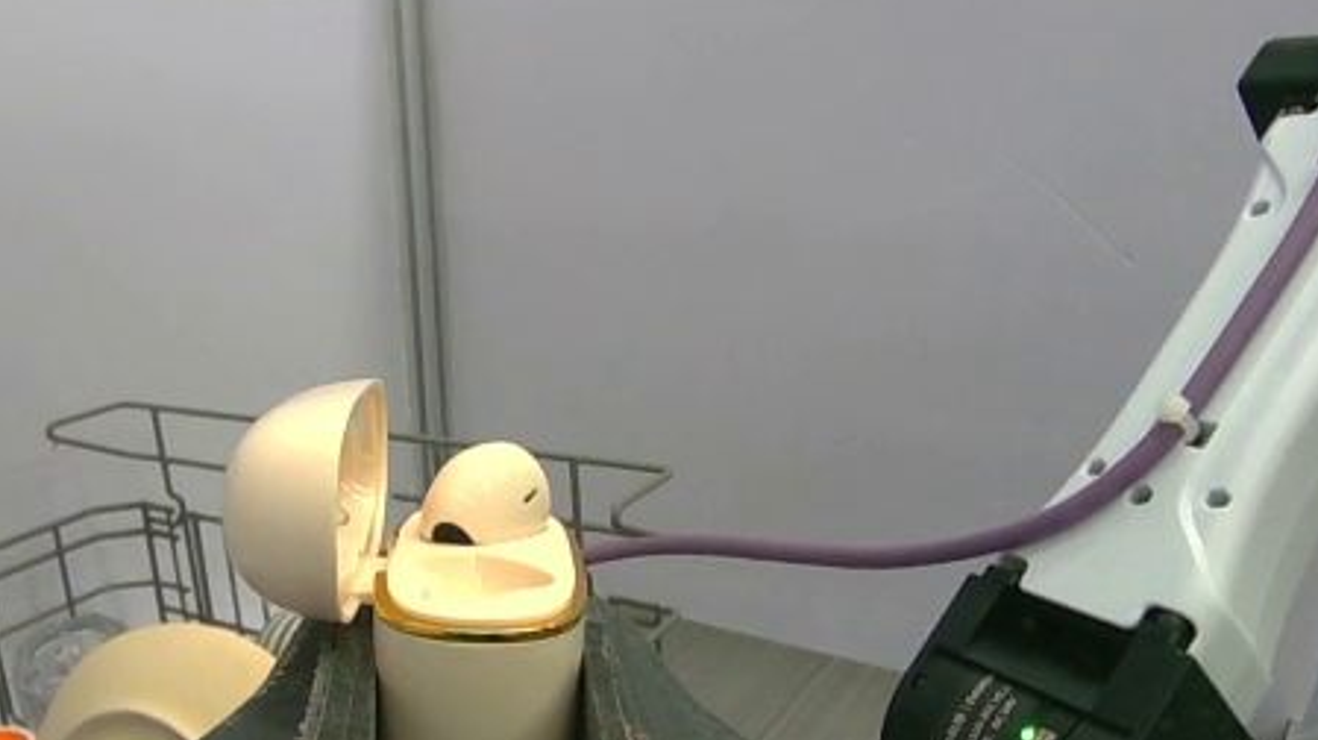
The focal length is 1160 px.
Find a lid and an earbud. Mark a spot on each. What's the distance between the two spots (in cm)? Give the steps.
Lid: pixel (306, 480), depth ~ 11.8 cm
Earbud: pixel (488, 494), depth ~ 13.3 cm
Offset across the image ~ 1.8 cm
Depth offset = 13.3 - 11.8 = 1.5 cm
Distance = sqrt(offset across the image**2 + depth offset**2) = sqrt(1.8**2 + 1.5**2) = 2.3 cm
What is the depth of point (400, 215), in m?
1.052
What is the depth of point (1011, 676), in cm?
30.4
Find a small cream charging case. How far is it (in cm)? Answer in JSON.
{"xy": [477, 624], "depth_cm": 11.3}
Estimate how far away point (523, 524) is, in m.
0.134
